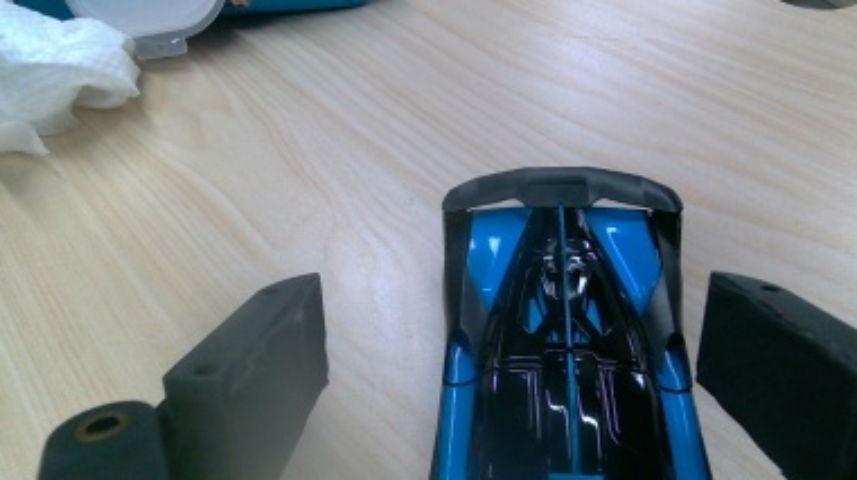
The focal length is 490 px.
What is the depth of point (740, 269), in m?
0.16
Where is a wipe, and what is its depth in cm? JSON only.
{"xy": [62, 64], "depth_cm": 20.2}
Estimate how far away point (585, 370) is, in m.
0.11
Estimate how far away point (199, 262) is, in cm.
18.0
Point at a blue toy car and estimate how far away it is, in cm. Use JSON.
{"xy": [569, 460], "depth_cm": 10.3}
